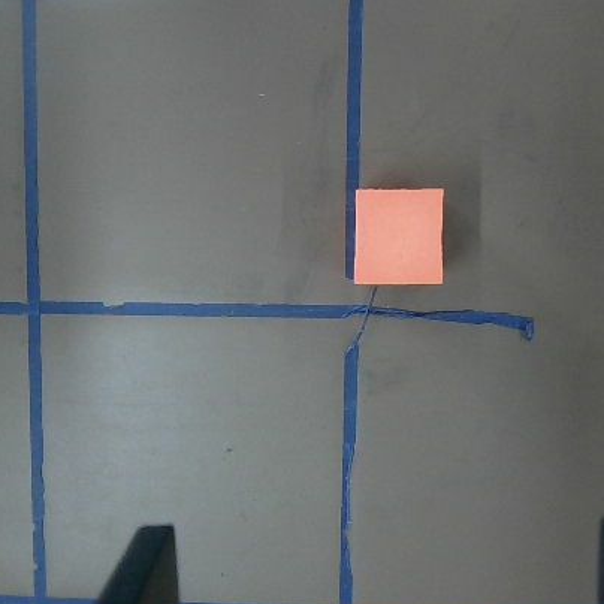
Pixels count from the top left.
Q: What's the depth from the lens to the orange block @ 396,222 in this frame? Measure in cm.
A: The camera is 46.2 centimetres from the orange block @ 396,222.
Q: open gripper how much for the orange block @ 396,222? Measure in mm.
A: Approximately 56 millimetres.
